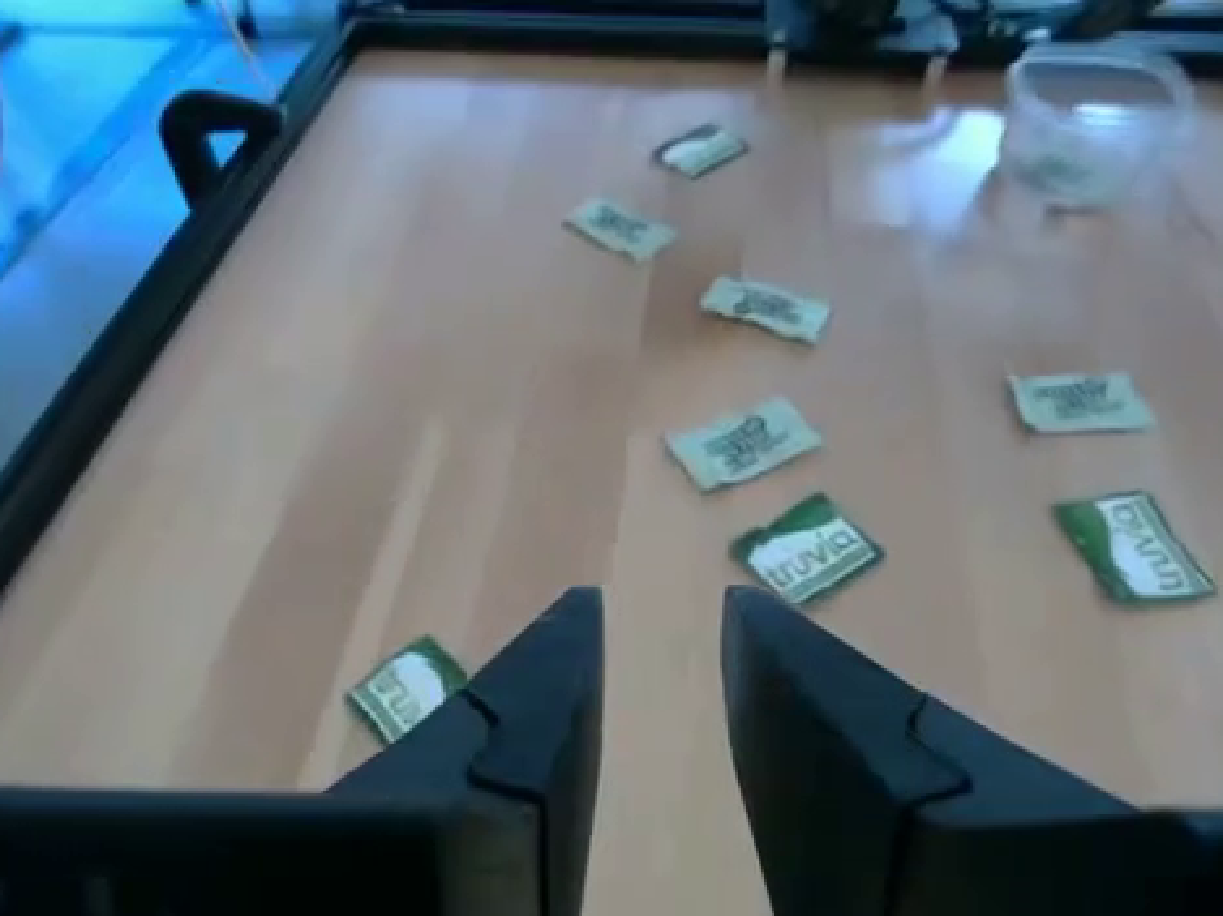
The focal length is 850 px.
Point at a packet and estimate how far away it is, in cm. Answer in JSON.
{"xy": [400, 698], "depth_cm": 30.2}
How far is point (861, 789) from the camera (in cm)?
6.4
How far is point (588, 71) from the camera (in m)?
0.600
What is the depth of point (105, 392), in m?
0.397
